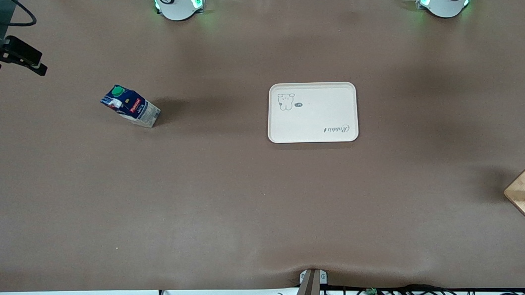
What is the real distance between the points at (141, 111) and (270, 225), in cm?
54.6
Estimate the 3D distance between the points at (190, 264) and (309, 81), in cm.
69.7
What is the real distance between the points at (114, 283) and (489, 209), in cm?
115.1
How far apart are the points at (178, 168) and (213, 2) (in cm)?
67.6
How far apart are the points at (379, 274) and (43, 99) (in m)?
1.289
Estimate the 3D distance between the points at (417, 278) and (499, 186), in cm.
39.2
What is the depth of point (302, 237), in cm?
99.3
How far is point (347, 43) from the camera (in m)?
1.232
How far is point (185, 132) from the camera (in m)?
1.126
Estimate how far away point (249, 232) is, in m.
1.006
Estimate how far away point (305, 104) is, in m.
1.146
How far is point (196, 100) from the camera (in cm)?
116.4
